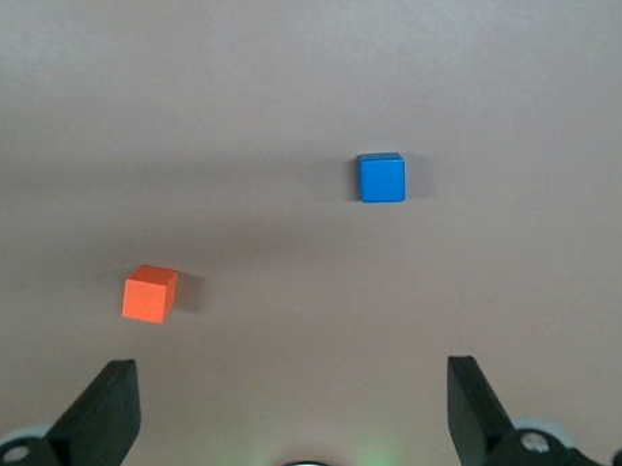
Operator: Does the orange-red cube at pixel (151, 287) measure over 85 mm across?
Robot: Nope
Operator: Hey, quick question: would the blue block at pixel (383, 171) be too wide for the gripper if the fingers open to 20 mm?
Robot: Yep
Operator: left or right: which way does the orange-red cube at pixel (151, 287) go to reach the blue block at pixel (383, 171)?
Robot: Right
